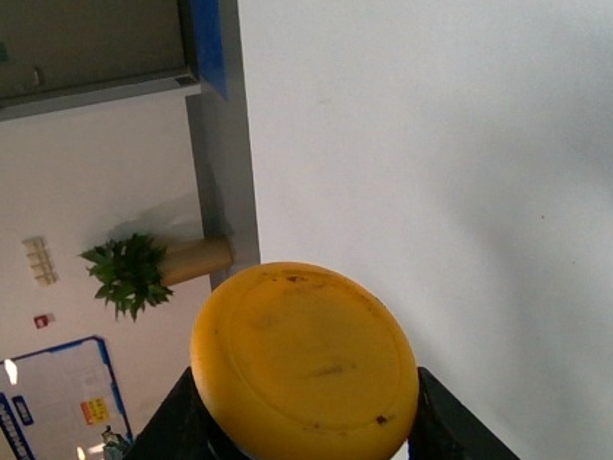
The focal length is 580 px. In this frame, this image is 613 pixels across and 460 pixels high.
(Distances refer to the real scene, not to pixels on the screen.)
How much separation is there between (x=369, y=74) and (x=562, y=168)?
0.345 feet

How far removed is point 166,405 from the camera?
0.265ft

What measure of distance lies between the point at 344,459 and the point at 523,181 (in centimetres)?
12.8

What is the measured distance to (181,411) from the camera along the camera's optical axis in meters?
0.079

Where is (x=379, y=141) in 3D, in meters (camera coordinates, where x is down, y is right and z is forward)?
(-0.038, 0.031, 0.256)

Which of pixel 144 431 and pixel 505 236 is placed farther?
pixel 505 236

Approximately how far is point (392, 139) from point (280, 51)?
4.76 inches

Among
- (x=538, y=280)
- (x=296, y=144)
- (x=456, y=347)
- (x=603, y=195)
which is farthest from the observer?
(x=296, y=144)

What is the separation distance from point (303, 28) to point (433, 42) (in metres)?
0.110

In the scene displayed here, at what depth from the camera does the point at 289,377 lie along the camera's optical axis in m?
0.080

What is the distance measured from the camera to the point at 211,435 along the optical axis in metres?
0.087

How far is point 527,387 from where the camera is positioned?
201mm

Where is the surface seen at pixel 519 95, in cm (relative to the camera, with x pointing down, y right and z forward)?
(-3.8, 6.0, 17.4)

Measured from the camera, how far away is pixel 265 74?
0.362 meters

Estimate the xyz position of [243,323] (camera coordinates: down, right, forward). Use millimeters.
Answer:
(14, -9, 86)

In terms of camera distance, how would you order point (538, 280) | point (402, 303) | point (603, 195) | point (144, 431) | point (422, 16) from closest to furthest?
point (144, 431), point (603, 195), point (538, 280), point (422, 16), point (402, 303)

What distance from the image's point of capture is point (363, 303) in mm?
95

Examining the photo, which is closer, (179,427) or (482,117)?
(179,427)

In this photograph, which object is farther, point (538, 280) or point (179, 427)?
point (538, 280)

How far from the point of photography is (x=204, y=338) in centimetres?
8.4

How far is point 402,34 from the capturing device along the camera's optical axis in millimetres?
220

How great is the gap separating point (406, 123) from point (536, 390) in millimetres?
107

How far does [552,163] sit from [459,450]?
11.5 centimetres
